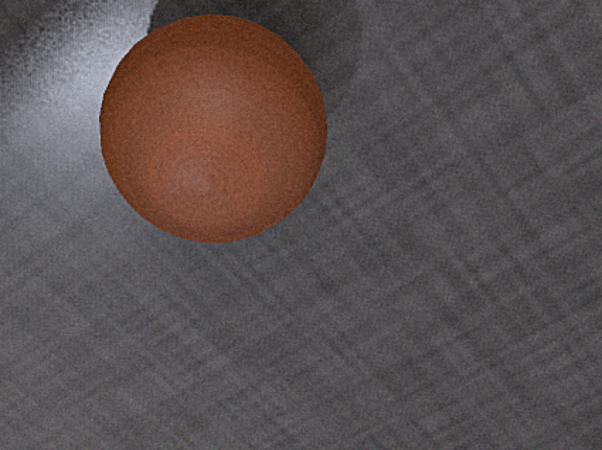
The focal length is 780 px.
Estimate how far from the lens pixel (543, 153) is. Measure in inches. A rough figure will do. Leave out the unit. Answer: 9
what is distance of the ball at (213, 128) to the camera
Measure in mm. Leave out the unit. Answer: 170
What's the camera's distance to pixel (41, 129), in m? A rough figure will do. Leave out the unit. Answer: 0.23
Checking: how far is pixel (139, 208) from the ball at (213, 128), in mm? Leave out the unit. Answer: 31
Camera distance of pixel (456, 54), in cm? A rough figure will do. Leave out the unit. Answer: 22
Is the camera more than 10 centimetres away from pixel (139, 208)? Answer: yes
